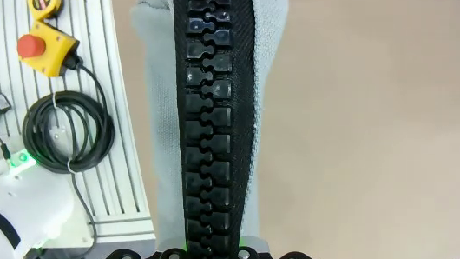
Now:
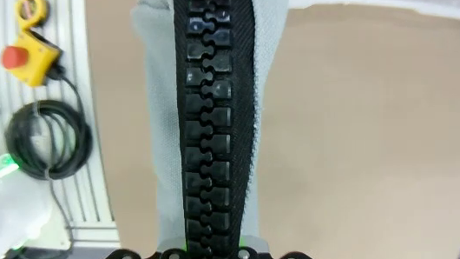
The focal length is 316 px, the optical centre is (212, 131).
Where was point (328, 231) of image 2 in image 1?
[361, 197]
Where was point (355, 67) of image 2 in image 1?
[373, 33]
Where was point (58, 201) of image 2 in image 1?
[80, 195]
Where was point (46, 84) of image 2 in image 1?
[63, 75]
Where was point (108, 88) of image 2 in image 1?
[137, 65]
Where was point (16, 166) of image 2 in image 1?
[34, 161]
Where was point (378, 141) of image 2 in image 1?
[400, 103]
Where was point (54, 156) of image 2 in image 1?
[74, 147]
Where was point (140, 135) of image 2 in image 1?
hidden
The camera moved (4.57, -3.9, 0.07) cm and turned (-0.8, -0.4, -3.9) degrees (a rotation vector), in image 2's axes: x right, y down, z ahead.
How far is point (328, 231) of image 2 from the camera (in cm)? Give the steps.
In image 1: (361, 197)
Lens distortion: too large to triangulate
Estimated depth ≈ 42.0 cm
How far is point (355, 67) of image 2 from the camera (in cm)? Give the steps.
In image 1: (373, 33)
Lens distortion: too large to triangulate
Estimated depth ≈ 36.8 cm
